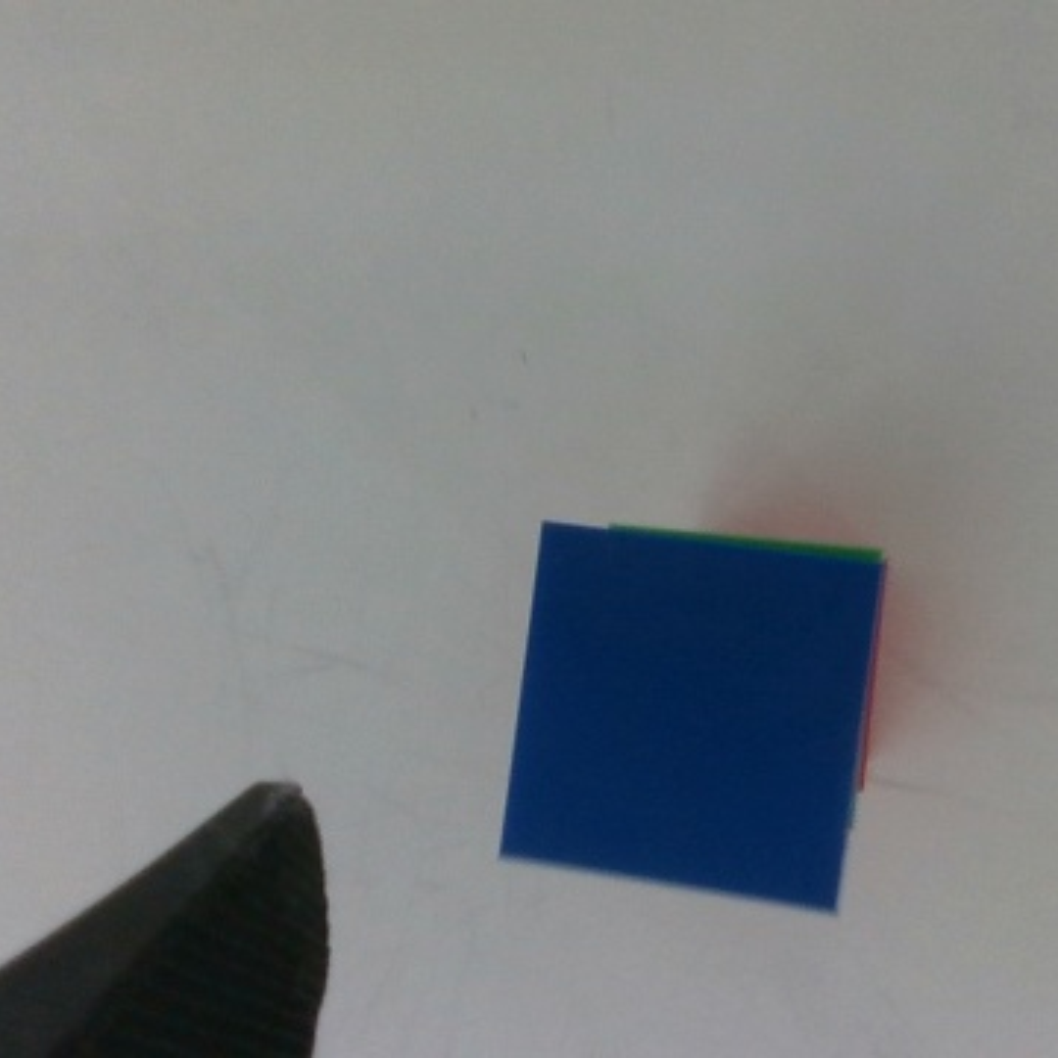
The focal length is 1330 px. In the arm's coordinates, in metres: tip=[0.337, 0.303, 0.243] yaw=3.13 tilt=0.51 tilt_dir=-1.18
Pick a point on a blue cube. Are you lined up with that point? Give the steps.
Blue cube: at (686, 709)
Spot straight below the gripper: (811, 802)
Offset right in the picture ≈ -0.018 m
Offset up in the picture ≈ 0.014 m
Picture right, in the arm's axes = (cos(yaw), sin(yaw)) = (cos(3.13), sin(3.13)) = (-1.000, 0.012)
Picture up, in the arm's axes = (-sin(yaw), cos(yaw)) = (-0.012, -1.000)
Move = offset right * picture right + offset up * picture up = -0.018 * (-1.000, 0.012) + 0.014 * (-0.012, -1.000) = (0.018, -0.014) m
Target = tip + move = (0.337, 0.303) + (0.018, -0.014) = (0.355, 0.289) m
Distance to move = sqrt(0.018^2 + (-0.014)^2) = 0.023 m
Lined up (within 0.02 m)? 0.023 >= 0.02, so no
